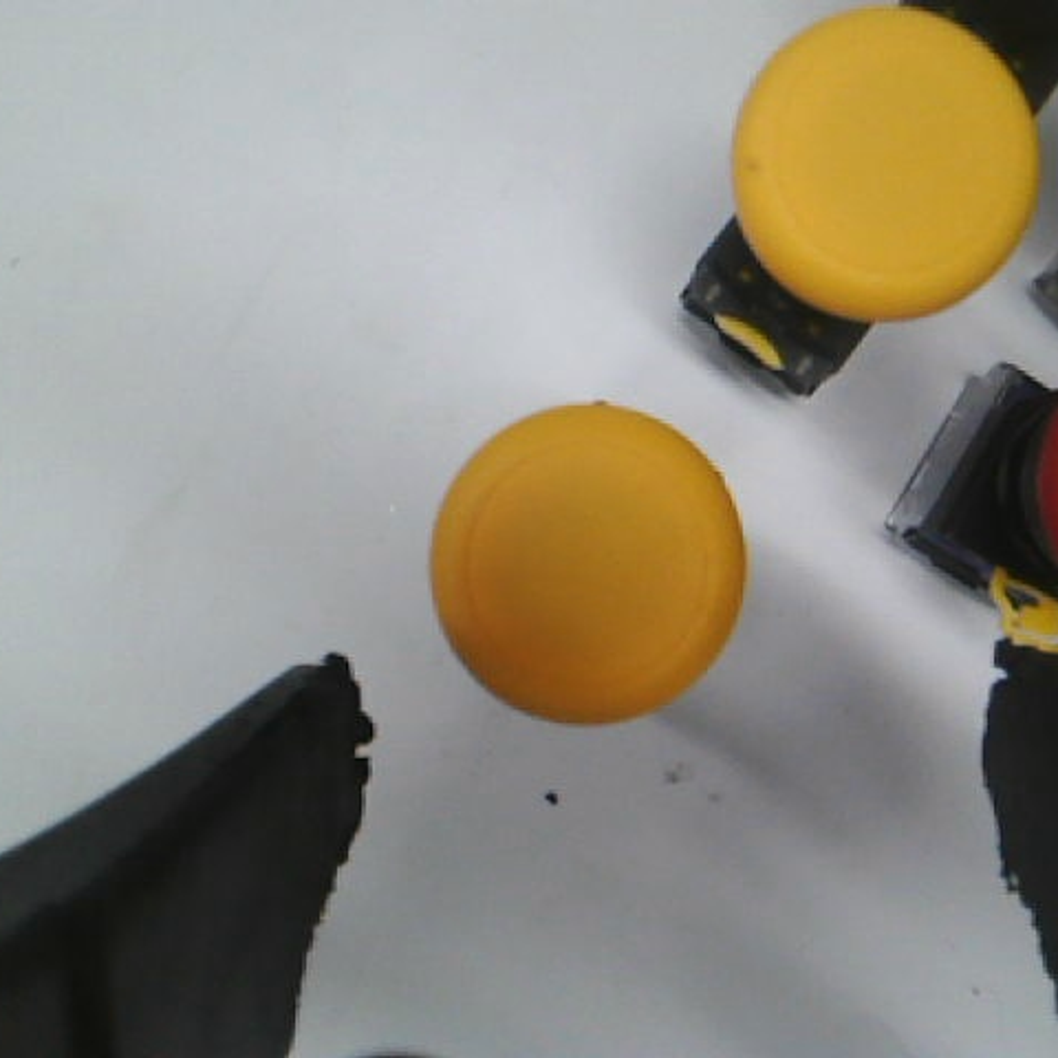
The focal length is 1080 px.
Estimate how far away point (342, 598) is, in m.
0.20
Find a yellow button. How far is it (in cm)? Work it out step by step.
Pixel: (884, 159)
Edges: (735, 164), (1037, 164)
Size in the image = 1037 - 735 = 302 px
Physical size ≈ 3.8 cm
Depth = focal length · physical size / size in the image = 1080 · 3.8 / 302 = 13.6 cm
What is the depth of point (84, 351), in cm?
20.1
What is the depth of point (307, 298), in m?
0.20
